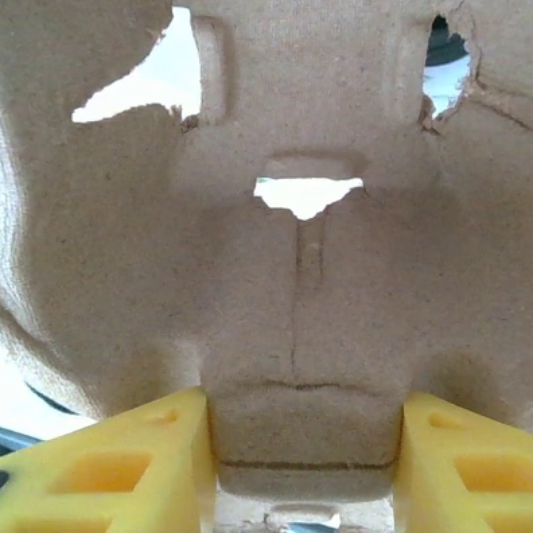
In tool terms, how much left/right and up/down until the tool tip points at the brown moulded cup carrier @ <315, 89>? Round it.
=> Right by 0.00 m / up by 0.05 m
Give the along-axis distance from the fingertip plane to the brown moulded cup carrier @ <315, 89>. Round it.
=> About 0.03 m
